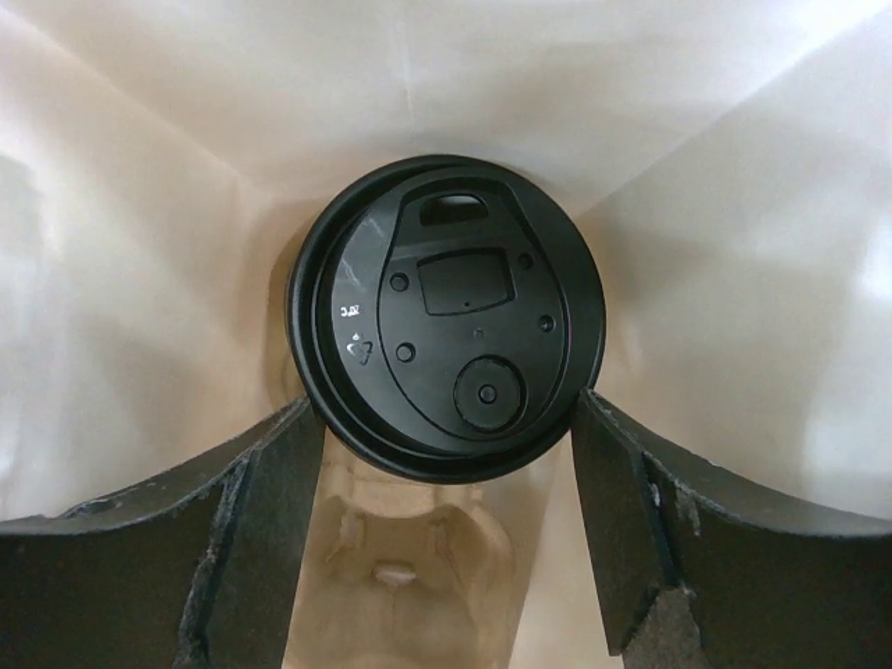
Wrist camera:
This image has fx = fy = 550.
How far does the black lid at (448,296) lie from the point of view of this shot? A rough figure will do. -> 6in
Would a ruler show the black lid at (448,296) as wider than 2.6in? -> yep
